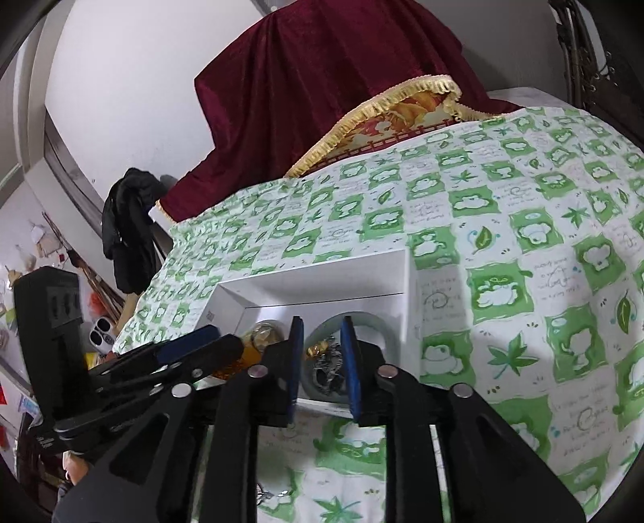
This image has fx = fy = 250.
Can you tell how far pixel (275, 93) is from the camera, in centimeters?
33.3 cm
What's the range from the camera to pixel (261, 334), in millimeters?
194 mm
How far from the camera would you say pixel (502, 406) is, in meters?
0.087 m
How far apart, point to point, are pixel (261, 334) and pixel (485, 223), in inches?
8.2 in
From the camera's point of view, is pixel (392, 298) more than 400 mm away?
No
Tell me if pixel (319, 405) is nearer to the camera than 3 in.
No
